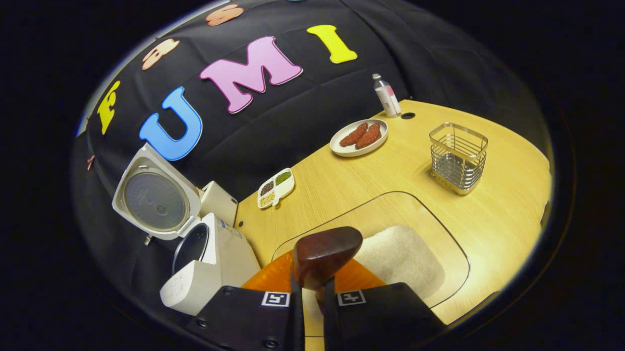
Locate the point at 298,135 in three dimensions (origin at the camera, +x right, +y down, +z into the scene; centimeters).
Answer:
(-5.8, -19.6, 68.1)

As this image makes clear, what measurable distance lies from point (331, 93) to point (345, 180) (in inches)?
18.86

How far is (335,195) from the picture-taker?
1.318ft

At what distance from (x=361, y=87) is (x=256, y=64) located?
0.506m

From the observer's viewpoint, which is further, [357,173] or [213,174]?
[213,174]

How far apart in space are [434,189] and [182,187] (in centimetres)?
55.2

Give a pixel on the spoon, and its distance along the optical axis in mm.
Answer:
(327, 254), 63 mm

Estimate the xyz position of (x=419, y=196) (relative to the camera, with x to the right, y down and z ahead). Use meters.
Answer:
(0.210, 0.045, 0.264)

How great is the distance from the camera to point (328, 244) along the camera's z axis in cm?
6.7

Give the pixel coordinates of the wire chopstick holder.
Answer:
(458, 157)

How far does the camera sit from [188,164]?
556 mm

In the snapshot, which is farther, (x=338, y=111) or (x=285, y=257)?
(x=338, y=111)

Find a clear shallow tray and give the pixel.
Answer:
(444,229)

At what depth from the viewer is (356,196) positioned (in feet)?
1.185

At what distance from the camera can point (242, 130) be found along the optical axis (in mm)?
593

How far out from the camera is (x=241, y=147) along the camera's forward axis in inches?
24.51

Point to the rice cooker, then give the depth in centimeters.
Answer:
(209, 266), 17.8 centimeters

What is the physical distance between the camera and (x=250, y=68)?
47.6cm

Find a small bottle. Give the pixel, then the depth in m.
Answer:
(387, 96), 0.460 m

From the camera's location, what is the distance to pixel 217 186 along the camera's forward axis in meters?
0.574

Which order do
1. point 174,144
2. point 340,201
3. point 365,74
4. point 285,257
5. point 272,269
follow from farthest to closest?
point 365,74, point 174,144, point 340,201, point 285,257, point 272,269

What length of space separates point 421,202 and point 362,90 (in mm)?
681
